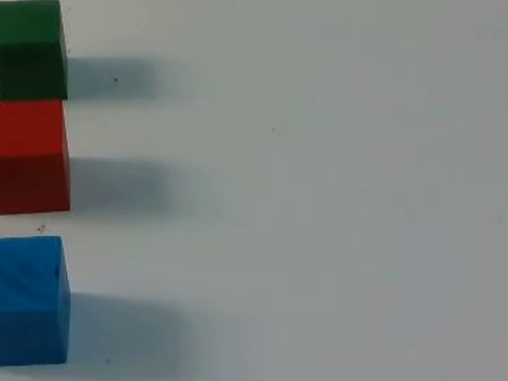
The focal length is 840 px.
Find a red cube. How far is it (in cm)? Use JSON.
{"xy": [21, 152], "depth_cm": 49.2}
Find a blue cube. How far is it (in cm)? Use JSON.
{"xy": [15, 286], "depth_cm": 42.3}
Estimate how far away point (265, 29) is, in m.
0.654
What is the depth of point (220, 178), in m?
0.546
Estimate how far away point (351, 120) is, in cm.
58.1
